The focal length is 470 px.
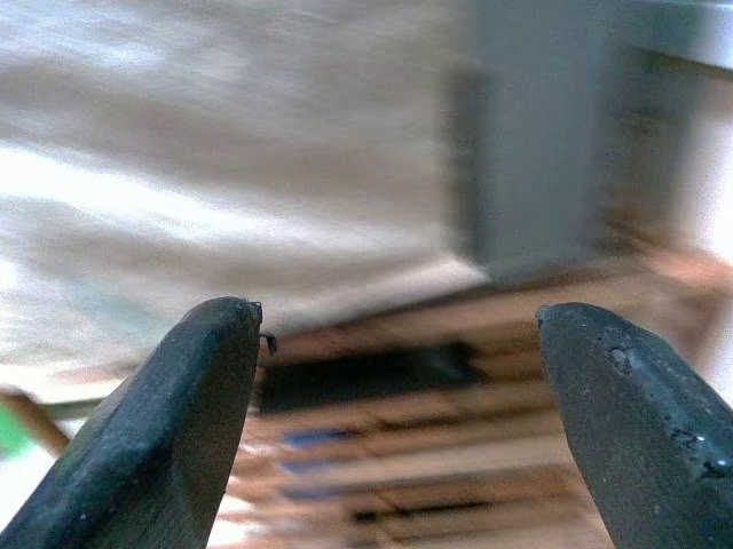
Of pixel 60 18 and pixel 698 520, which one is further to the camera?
pixel 60 18

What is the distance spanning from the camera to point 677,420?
0.059 meters

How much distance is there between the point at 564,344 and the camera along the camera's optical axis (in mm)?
88

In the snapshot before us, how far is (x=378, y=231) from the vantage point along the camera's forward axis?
294mm

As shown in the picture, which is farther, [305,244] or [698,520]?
[305,244]

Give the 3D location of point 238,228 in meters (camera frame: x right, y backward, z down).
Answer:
(-0.077, -0.278, -0.025)

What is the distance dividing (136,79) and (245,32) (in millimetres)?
59

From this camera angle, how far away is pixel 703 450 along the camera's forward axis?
57 mm

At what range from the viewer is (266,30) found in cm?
22.2

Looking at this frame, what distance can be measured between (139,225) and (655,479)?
0.277 m

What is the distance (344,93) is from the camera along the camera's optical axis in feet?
0.801

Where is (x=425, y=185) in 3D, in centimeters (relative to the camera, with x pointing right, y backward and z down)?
(3.5, -27.9, -5.0)

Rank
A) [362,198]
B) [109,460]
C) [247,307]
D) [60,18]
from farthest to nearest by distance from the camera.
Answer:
[362,198] > [60,18] > [247,307] > [109,460]

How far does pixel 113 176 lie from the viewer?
0.833 ft

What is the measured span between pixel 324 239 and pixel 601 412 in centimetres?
23.1

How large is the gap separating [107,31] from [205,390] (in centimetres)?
22.1

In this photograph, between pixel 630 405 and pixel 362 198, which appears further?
pixel 362 198

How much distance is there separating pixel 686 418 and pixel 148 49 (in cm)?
25.2

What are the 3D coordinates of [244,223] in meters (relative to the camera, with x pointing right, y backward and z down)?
(-0.074, -0.277, -0.027)

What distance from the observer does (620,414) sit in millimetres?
69

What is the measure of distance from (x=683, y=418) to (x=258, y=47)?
0.756ft

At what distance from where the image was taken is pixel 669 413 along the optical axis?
0.060 meters

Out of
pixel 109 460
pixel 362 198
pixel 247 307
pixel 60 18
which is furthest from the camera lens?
pixel 362 198
